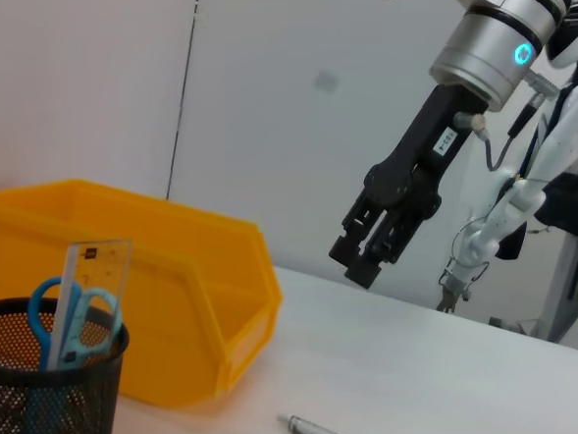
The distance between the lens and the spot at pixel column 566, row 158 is 1730 mm.
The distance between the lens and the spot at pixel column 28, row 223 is 416 mm.
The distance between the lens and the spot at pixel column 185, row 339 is 403 mm.
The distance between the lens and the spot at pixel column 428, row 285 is 817 mm.
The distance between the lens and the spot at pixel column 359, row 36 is 779 mm.
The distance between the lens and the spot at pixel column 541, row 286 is 2293 mm.
